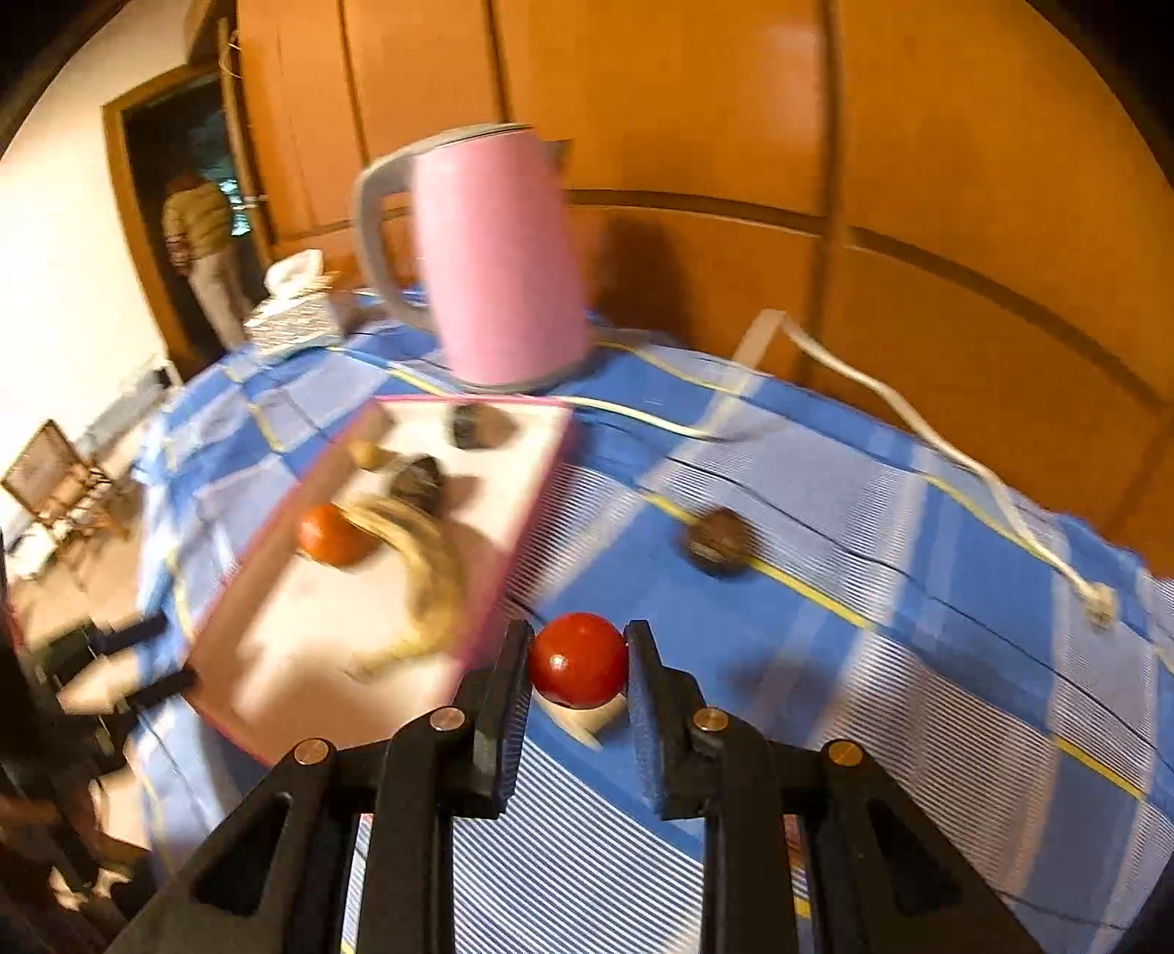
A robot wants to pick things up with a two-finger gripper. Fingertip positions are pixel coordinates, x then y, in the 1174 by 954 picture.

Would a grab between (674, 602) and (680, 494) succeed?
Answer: No

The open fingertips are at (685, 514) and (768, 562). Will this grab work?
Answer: Yes

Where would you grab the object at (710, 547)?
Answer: [[665, 534], [766, 561]]

